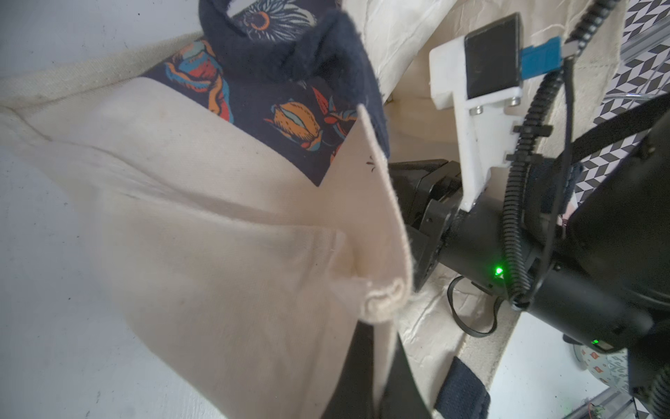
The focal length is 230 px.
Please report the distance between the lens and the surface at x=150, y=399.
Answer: about 17.2 centimeters
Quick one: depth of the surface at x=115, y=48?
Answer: about 22.3 centimeters
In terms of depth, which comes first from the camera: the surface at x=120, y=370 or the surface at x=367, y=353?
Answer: the surface at x=367, y=353
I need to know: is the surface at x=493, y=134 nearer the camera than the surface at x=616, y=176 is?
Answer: no
